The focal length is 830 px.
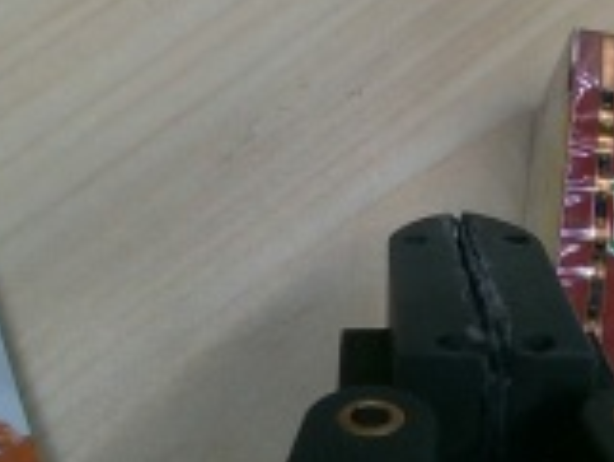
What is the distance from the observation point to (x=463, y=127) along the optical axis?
0.137m

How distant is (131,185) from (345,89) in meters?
0.038

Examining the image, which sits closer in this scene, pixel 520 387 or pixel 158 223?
pixel 520 387

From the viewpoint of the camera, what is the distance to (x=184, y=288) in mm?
127

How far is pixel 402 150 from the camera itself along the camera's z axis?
0.444 feet

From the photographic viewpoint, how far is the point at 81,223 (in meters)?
0.131

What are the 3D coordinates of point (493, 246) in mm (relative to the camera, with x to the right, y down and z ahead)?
(22, 2, 93)

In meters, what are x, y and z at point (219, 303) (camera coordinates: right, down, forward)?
(-0.013, 0.011, 0.126)

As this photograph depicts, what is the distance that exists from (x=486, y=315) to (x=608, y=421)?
18 mm

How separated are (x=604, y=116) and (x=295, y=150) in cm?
5.0

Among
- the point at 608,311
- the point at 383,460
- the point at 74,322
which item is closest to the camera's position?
the point at 383,460

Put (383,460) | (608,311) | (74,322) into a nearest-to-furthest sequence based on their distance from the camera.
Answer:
(383,460) < (608,311) < (74,322)

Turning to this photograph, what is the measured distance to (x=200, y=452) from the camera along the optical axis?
11.8 cm

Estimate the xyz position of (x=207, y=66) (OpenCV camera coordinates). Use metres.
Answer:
(-0.016, -0.028, 0.142)

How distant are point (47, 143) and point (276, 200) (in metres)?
0.038

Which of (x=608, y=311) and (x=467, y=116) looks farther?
(x=467, y=116)

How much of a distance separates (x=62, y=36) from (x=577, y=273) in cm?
9.5

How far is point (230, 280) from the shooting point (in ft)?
0.417

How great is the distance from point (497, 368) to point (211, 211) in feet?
0.219

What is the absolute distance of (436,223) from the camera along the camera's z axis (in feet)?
0.332

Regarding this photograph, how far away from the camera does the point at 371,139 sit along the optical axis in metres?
0.136

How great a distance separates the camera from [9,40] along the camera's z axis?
14.4cm

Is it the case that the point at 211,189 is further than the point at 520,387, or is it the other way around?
the point at 211,189
